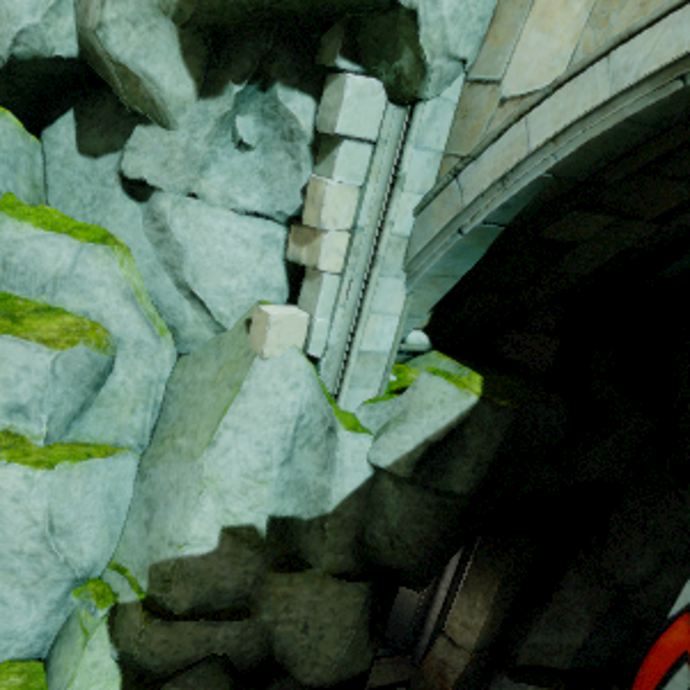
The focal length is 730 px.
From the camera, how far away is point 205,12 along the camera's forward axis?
281 inches

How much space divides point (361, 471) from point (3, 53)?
5.86 metres

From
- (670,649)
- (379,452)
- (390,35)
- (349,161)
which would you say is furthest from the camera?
(379,452)

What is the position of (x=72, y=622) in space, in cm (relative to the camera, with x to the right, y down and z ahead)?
(-317, 322, 775)

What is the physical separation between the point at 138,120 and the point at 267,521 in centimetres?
458

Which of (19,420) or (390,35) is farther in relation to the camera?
(19,420)

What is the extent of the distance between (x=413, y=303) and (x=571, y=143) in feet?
7.30

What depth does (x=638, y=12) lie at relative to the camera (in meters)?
6.33

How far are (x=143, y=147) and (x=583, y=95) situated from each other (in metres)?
4.21

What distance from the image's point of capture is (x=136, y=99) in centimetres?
774

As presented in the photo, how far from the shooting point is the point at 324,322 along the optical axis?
7815 mm

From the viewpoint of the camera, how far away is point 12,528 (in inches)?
283

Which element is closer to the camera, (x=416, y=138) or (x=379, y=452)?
(x=416, y=138)

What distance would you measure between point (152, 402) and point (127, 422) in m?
0.38

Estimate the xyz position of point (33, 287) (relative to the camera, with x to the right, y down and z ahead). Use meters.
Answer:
(-3.57, -0.65, 8.15)

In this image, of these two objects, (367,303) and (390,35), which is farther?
(367,303)

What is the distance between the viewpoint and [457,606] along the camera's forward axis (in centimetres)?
1200

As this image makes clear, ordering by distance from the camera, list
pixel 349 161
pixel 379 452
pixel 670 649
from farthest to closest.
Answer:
pixel 379 452
pixel 349 161
pixel 670 649

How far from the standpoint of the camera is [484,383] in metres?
8.27

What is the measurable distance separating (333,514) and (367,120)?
391cm

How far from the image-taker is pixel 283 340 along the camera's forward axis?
766 centimetres

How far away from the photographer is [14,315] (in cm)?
778

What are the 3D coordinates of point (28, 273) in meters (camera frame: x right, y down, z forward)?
(-3.61, -0.80, 8.13)
